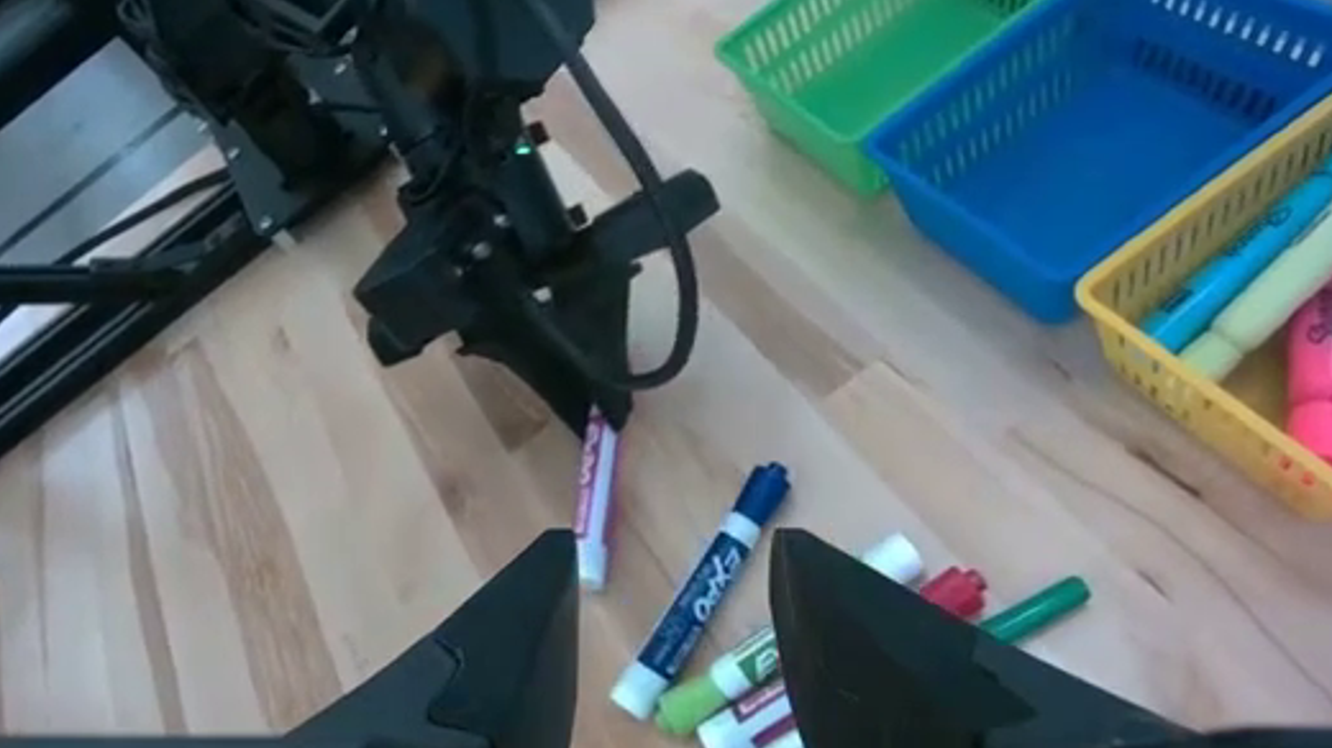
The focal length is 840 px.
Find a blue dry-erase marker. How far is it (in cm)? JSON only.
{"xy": [674, 639], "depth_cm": 34.0}
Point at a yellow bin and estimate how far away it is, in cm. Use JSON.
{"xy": [1233, 411], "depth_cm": 26.3}
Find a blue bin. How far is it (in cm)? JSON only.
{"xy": [1159, 65], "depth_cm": 38.0}
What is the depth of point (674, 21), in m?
0.55
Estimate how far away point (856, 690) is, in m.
0.08
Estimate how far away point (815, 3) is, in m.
0.44
